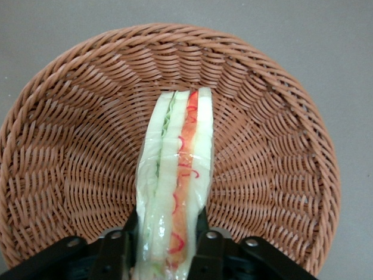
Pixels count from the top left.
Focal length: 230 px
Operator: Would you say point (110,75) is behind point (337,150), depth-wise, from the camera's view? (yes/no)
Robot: no
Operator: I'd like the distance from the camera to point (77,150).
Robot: The camera is 0.231 m from point (77,150).
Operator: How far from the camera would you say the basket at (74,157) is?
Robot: Around 0.231 m.
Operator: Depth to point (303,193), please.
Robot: Its depth is about 0.205 m.
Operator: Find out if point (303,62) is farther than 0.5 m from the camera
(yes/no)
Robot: no
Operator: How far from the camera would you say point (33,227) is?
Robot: It's 0.211 m away.
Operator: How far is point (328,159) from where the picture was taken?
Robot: About 0.187 m from the camera.
